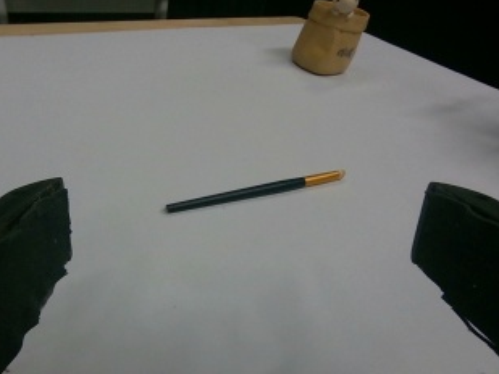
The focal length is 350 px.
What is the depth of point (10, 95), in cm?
29.2
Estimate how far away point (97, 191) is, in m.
0.23
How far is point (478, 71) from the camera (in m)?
0.63
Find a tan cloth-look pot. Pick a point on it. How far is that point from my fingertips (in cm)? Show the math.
Where the fingertips would meet: pixel (238, 204), depth ~ 11.4 cm
Tan cloth-look pot: pixel (328, 42), depth ~ 43.8 cm
Ahead = object depth - fingertip depth = 43.8 - 11.4 = 32.4 cm
Right of the fingertips ~ 14.1 cm
Down from the fingertips ~ -18.1 cm
Total distance = sqrt(ahead**2 + right**2 + down**2) = sqrt(32.4**2 + 14.1**2 + (-18.1)**2) = 39.7 cm
